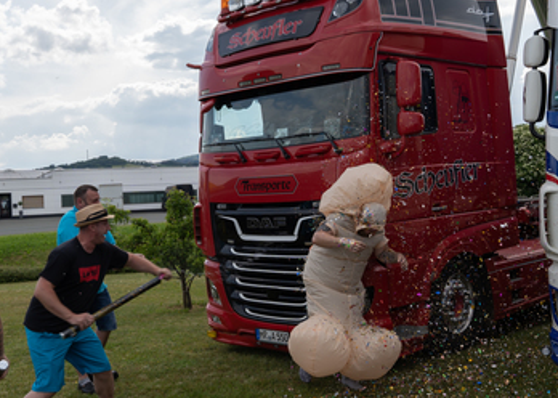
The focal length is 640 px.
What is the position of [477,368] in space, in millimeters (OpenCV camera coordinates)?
(1881, 1605, 5961)

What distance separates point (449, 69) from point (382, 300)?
246 cm

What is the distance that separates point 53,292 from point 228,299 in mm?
2375

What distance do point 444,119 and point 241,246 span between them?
2.42 metres

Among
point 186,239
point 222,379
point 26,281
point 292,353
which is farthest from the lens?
point 26,281

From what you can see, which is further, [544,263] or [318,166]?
[544,263]

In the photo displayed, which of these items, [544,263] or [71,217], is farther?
[544,263]

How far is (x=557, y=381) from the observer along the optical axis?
5.52 m

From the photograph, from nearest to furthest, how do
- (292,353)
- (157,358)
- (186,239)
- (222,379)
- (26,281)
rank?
1. (292,353)
2. (222,379)
3. (157,358)
4. (186,239)
5. (26,281)

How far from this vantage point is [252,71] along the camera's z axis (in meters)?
6.63

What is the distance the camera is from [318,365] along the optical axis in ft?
17.0

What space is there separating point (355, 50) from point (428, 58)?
0.90 m

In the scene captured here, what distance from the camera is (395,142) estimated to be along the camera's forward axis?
5.78 metres

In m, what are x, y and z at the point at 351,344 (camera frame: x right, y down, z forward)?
(0.61, 1.21, 5.32)

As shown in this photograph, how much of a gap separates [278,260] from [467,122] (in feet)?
7.96

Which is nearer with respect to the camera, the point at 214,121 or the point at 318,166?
the point at 318,166

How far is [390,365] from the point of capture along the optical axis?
5.39 metres

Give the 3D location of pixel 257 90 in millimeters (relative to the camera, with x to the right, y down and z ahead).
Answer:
(-216, -1124, 6688)

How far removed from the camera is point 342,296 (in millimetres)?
5373

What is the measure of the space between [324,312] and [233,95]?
2753 millimetres

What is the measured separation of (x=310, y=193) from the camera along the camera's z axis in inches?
230

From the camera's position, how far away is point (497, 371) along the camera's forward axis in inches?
229

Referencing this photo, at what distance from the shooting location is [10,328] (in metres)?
10.9
